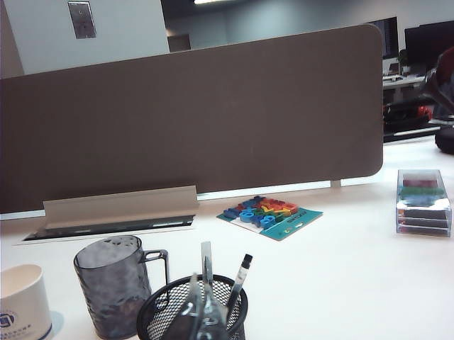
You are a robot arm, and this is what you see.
Projected onto the approach axis, the distance from the fingertips to the paper cup comes to fifteen centimetres.
For the fingers to line up with the paper cup, the hand should shift twenty-two centimetres to the left.
Centering the claw on the pen container @ 158,312 means moving it six centimetres to the left and eighteen centimetres down.
In the pointing direction, the distance still to close between the jaws and the pen container @ 158,312 is eleven centimetres.
